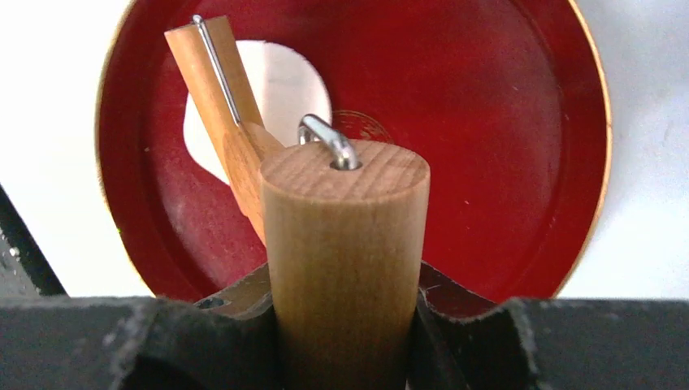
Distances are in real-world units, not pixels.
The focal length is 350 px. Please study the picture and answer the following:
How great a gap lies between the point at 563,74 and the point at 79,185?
0.327 metres

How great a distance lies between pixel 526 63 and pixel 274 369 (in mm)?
215

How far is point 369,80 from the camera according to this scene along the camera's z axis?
0.215 meters

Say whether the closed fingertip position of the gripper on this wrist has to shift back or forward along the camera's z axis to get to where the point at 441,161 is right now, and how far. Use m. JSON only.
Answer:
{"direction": "forward", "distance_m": 0.072}

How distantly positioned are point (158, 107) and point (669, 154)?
0.326 meters

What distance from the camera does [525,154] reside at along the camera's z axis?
21.8 cm

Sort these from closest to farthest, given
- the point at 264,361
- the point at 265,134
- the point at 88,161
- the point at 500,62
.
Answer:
the point at 264,361 → the point at 265,134 → the point at 500,62 → the point at 88,161

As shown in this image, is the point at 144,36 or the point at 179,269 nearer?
the point at 144,36

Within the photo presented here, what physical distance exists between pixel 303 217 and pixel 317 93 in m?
0.162

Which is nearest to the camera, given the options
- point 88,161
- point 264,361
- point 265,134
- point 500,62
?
point 264,361

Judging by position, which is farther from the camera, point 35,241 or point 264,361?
point 35,241

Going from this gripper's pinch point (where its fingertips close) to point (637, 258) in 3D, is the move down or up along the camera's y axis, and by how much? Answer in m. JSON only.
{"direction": "down", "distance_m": 0.024}

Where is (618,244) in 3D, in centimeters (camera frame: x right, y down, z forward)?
(17.9, 3.1, 22.8)

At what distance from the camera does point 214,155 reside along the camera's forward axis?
0.753ft

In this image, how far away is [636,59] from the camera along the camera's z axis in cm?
20.7

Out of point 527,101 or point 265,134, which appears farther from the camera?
point 527,101

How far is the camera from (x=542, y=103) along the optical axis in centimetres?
21.1

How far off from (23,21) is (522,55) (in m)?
0.318

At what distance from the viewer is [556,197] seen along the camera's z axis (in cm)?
22.0

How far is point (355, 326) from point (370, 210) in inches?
1.05

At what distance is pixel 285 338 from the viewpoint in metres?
0.078

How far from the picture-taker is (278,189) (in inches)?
2.66

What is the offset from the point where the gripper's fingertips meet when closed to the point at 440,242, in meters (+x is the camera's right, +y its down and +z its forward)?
(0.062, 0.013, 0.083)

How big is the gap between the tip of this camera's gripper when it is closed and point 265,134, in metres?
0.061

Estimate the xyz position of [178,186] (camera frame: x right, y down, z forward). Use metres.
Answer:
(-0.116, -0.007, 0.238)

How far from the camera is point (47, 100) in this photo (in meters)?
0.236

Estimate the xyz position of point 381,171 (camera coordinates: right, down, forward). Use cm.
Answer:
(0.7, -0.5, 7.5)
